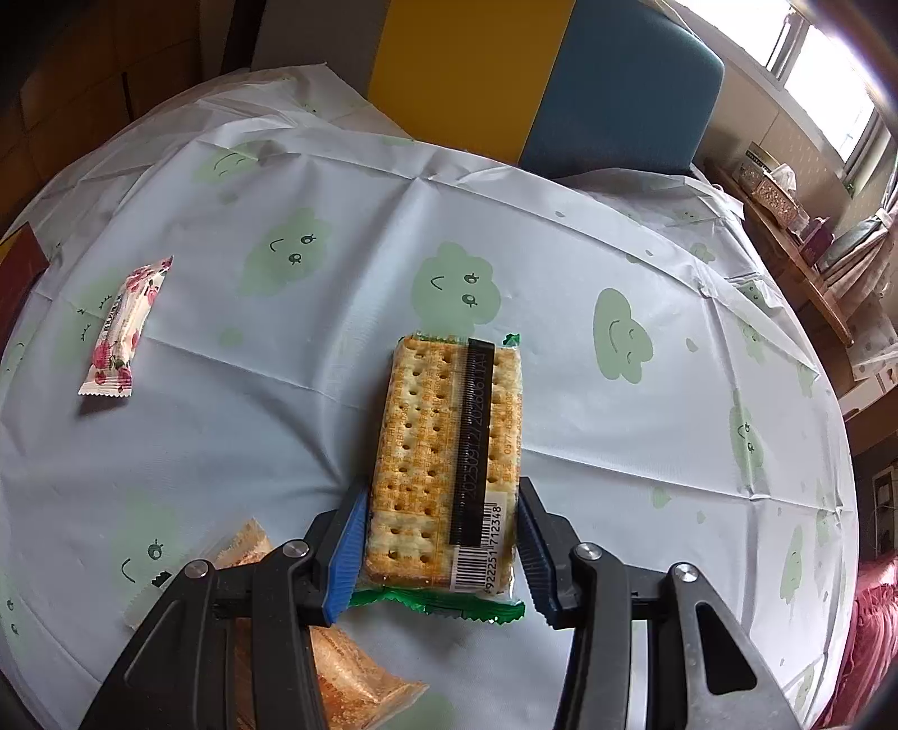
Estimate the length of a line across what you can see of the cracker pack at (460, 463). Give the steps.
True size ≈ 4.6 cm
Opposite edges: (376, 458), (520, 468)
Size in the image = √((520 − 376)² + (468 − 458)²) = 144 px
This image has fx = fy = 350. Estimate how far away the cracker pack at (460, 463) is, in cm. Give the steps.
Distance from the camera = focal length × true size / size in the image = 350 × 4.6 / 144 = 11.2 cm
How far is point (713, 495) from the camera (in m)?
0.14
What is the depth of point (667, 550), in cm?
12.6
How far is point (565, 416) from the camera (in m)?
0.15
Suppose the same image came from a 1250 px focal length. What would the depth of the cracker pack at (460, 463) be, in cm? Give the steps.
Distance from the camera = focal length × true size / size in the image = 1250 × 4.6 / 144 = 39.9 cm
